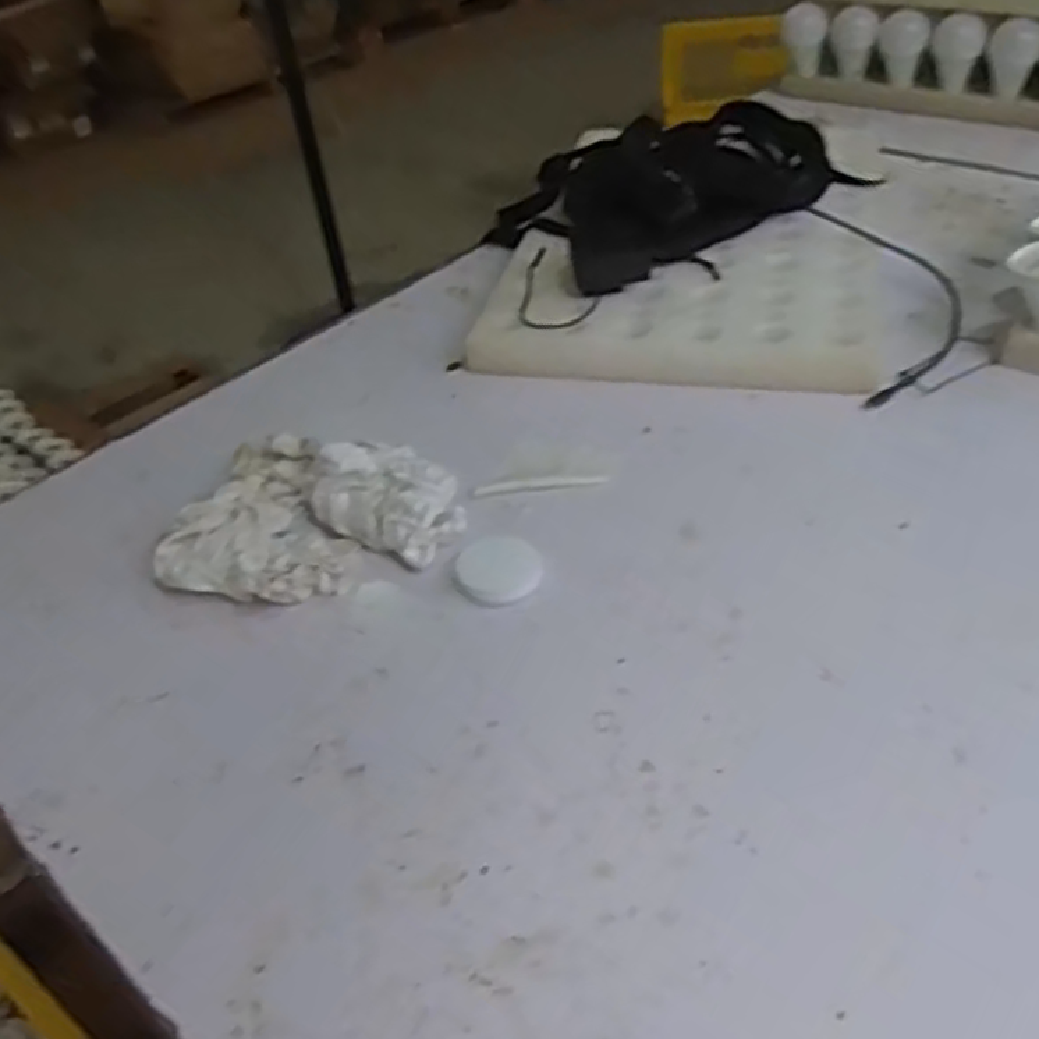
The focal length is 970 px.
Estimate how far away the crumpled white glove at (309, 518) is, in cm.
73.9
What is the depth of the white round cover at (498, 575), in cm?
69.5
